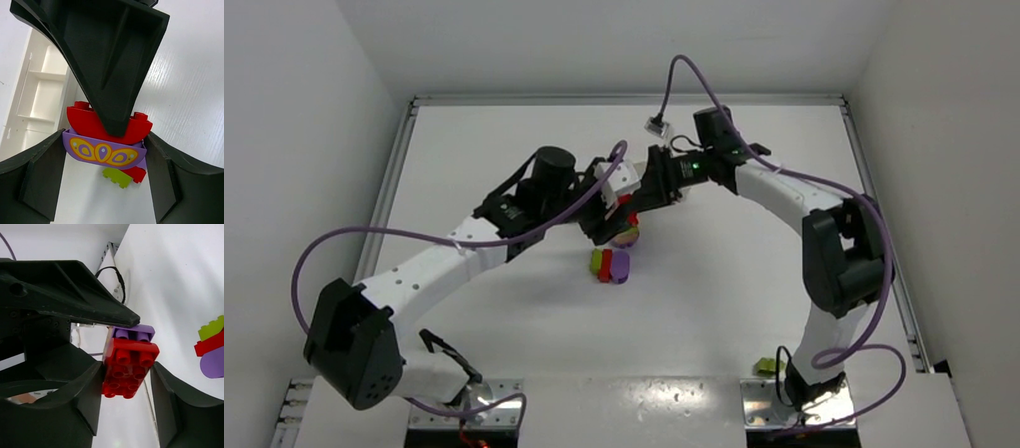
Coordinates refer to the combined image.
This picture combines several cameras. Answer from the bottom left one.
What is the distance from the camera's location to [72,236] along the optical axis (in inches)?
27.89

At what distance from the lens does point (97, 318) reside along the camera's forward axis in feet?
0.420

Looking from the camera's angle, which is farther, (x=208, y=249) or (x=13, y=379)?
(x=208, y=249)

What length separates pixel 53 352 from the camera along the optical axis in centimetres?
19.7

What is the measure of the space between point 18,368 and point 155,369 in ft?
0.403

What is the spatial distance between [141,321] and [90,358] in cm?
31.6

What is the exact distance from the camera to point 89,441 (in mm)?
89

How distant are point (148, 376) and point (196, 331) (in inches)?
6.89

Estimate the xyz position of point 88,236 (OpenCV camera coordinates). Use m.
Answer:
(-0.087, -0.382, 0.715)

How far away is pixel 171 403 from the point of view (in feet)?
0.233

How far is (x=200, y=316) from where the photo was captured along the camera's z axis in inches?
12.30

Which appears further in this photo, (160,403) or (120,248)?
(120,248)

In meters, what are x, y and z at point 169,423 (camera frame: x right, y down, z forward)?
(0.025, 0.038, 0.076)

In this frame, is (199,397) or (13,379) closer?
(199,397)

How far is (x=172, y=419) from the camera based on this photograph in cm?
6.9

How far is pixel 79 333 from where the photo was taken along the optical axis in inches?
39.93

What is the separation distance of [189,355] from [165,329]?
8.6cm
